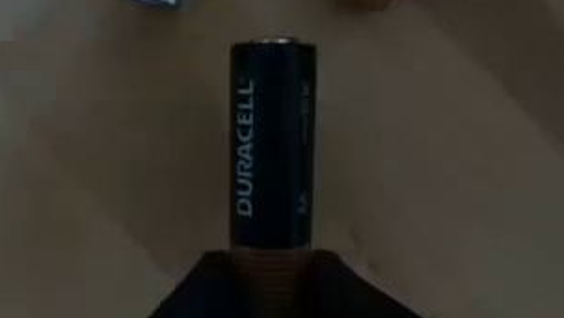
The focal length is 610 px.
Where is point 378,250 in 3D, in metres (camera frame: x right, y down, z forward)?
(0.020, 0.020, 0.133)

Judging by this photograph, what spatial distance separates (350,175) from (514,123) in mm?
35

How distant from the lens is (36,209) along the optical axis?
0.403 ft

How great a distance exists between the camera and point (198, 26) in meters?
0.121

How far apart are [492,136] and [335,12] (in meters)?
0.042

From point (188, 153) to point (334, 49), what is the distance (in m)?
0.036

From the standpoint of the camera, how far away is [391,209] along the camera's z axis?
13.2cm

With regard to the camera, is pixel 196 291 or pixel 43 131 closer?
pixel 196 291

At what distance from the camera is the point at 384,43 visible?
0.412ft

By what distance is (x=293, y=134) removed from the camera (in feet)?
0.319

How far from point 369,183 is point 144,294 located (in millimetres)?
54

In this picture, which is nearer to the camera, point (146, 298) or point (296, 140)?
point (296, 140)

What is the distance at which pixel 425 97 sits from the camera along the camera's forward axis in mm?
129

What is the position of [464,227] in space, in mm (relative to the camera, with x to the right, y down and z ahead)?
(38, 15, 135)

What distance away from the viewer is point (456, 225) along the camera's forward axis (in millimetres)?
134

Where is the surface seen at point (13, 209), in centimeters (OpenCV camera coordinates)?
(-5.7, 1.1, 12.2)

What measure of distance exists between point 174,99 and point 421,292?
68 millimetres

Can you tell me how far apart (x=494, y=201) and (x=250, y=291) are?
0.204 feet

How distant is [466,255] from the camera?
5.35 inches

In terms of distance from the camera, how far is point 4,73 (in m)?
0.117

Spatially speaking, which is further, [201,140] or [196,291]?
[201,140]
